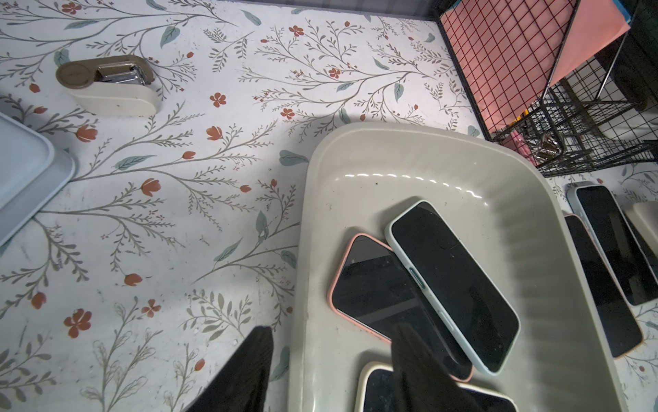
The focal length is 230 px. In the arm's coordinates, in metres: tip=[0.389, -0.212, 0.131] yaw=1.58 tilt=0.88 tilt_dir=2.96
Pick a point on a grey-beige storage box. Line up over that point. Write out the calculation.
Grey-beige storage box: at (320, 214)
Where the gripper would land: (299, 321)
Gap right in the image ≈ 0.017 m
Gap up in the image ≈ 0.091 m
Image right, in the arm's axes = (cos(yaw), sin(yaw)) = (cos(1.58), sin(1.58)) = (-0.009, 1.000)
Image up, in the arm's axes = (-sin(yaw), cos(yaw)) = (-1.000, -0.009)
Move = gap right * image right + gap up * image up = 0.017 * (-0.009, 1.000) + 0.091 * (-1.000, -0.009) = (-0.091, 0.016) m
Goal = tip + move = (0.389, -0.212) + (-0.091, 0.016) = (0.298, -0.196) m
Length of the move = sqrt((-0.091)^2 + 0.016^2) = 0.092 m
Already lined up (within 0.02 m)? 0.092 >= 0.02, so no
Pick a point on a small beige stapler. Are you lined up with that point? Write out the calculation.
Small beige stapler: at (106, 83)
Where the gripper would land: (299, 321)
Gap right in the image ≈ -0.179 m
Gap up in the image ≈ 0.179 m
Image right, in the arm's axes = (cos(yaw), sin(yaw)) = (cos(1.58), sin(1.58)) = (-0.009, 1.000)
Image up, in the arm's axes = (-sin(yaw), cos(yaw)) = (-1.000, -0.009)
Move = gap right * image right + gap up * image up = -0.179 * (-0.009, 1.000) + 0.179 * (-1.000, -0.009) = (-0.177, -0.181) m
Goal = tip + move = (0.389, -0.212) + (-0.177, -0.181) = (0.212, -0.393) m
Length of the move = sqrt((-0.177)^2 + (-0.181)^2) = 0.253 m
Lined up (within 0.02 m)? 0.253 >= 0.02, so no
